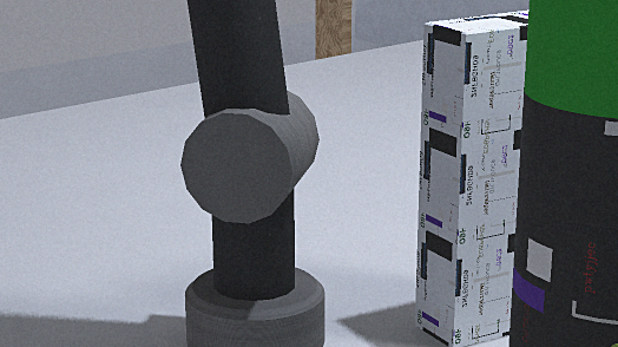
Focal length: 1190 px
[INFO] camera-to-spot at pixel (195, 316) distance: 59 centimetres
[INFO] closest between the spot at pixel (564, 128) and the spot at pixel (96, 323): the spot at pixel (564, 128)
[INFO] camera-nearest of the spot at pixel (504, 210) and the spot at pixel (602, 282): the spot at pixel (602, 282)
